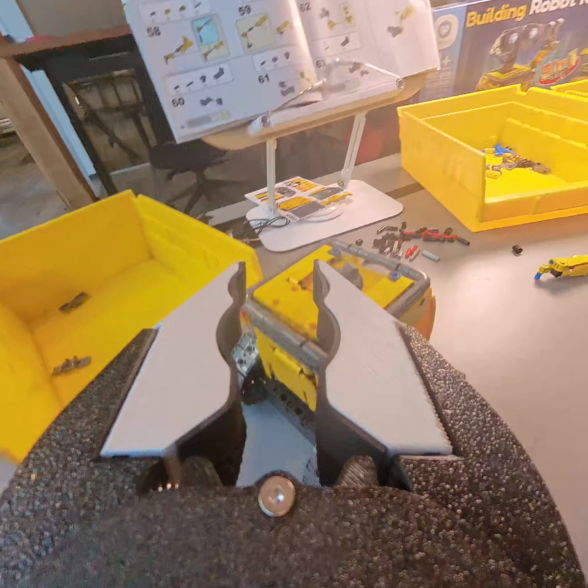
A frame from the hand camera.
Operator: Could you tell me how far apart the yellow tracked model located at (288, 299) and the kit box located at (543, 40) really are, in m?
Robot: 0.693
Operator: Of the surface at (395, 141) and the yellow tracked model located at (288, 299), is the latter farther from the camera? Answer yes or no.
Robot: No
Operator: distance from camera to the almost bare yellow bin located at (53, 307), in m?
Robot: 0.408
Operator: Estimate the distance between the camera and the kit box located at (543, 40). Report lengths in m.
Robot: 0.541
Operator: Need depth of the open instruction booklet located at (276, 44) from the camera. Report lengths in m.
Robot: 0.340
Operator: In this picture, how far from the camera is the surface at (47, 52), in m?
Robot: 1.176
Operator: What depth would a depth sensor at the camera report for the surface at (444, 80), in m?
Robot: 0.578
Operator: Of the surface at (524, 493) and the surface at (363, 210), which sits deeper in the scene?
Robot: surface at (363, 210)
